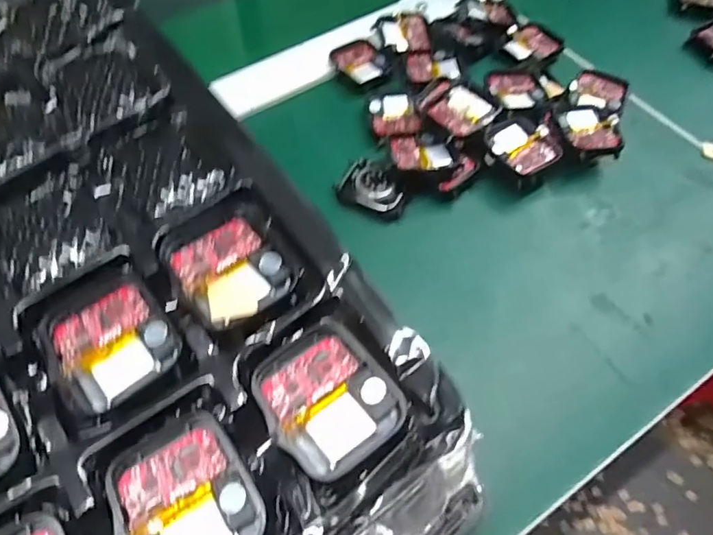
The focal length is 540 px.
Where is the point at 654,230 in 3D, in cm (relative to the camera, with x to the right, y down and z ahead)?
(17.8, -2.2, 34.0)

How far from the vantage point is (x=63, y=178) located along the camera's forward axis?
205 mm

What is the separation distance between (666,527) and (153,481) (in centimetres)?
104.8

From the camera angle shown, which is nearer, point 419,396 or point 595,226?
point 419,396

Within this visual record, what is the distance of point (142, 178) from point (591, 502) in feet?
3.255

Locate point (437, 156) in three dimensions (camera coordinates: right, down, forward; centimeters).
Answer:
(5.0, -6.9, 33.8)

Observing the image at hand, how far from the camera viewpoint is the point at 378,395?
0.169 metres

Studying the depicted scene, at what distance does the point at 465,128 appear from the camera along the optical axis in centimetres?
34.3

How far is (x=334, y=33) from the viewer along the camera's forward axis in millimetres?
413

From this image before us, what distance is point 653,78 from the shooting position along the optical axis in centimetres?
43.0

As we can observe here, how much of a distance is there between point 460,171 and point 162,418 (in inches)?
9.51

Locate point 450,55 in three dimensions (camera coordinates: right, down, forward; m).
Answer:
(0.068, -0.155, 0.401)

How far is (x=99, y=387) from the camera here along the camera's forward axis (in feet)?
0.542

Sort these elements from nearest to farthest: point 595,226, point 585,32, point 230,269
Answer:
point 230,269
point 595,226
point 585,32

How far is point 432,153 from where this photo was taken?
0.339 meters

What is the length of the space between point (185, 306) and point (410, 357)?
0.075 meters

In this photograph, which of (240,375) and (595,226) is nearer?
(240,375)

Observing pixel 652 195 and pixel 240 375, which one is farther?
pixel 652 195

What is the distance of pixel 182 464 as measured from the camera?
0.512ft

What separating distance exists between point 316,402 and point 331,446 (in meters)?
0.014

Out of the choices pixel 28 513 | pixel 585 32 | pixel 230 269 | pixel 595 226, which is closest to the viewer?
pixel 28 513

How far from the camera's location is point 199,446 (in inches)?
6.29

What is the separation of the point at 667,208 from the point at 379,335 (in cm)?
25.6
